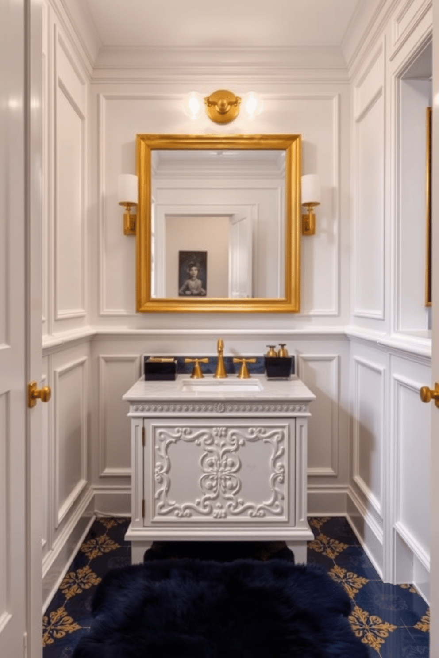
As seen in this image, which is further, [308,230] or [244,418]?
[308,230]

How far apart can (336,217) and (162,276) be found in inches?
37.7

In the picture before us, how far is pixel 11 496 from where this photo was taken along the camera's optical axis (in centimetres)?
113

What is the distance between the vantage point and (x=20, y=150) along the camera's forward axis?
1146 millimetres

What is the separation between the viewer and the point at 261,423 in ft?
6.84

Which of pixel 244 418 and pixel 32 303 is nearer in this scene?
pixel 32 303

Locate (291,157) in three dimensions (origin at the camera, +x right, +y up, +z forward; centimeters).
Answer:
(37, 88, 258)

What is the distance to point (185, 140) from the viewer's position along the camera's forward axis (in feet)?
8.41

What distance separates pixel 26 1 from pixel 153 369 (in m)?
1.60

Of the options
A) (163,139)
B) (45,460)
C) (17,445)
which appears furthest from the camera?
(163,139)

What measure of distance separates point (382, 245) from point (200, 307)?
3.12 feet

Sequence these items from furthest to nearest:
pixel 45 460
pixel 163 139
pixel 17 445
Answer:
pixel 163 139 → pixel 45 460 → pixel 17 445

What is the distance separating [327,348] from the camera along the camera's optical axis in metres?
2.63

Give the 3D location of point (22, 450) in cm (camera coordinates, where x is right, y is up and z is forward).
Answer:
(-47, -29, 119)

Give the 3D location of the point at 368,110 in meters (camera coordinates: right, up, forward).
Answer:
(0.70, 1.02, 2.34)

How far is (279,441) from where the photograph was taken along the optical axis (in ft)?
6.86

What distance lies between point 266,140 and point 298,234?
20.1 inches

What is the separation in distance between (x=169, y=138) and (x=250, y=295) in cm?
90

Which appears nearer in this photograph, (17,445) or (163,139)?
(17,445)

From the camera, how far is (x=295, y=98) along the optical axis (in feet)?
8.51

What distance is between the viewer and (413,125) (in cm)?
196

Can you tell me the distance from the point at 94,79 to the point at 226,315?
139cm

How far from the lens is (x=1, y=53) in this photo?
1.04 metres
